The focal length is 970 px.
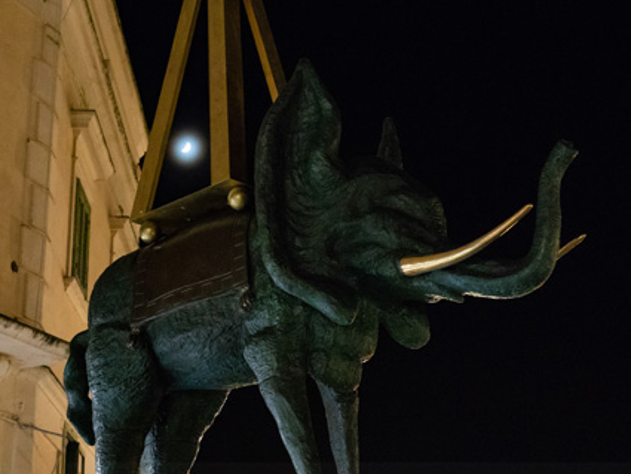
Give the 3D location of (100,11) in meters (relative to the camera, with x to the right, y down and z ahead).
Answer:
(-3.01, -3.15, 13.51)

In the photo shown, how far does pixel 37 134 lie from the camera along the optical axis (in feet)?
32.9

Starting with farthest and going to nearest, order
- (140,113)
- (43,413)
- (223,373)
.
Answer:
(140,113), (43,413), (223,373)

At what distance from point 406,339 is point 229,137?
1.04 meters

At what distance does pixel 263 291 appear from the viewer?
130 inches

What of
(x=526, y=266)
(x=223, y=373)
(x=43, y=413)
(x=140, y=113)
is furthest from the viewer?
(x=140, y=113)

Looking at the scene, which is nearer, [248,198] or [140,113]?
[248,198]

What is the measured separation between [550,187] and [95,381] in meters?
1.82

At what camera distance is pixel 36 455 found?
29.7 ft

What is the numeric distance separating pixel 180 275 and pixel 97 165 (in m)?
11.2

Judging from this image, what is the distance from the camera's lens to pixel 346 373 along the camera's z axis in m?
3.37

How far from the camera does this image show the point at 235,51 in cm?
404

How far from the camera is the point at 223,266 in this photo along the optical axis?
3392 mm

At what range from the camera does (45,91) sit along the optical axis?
10343mm

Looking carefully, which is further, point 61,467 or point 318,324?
point 61,467

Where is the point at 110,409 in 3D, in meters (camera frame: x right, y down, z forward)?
(-0.76, 0.64, 3.63)

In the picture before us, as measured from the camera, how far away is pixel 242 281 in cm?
332

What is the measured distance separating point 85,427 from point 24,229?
19.3ft

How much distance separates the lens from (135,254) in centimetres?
378

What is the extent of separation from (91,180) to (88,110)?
183 centimetres

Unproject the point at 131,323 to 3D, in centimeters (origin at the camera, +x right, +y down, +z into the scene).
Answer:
(-68, 32, 362)

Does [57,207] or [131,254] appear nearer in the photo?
[131,254]

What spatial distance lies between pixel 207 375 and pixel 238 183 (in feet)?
2.36
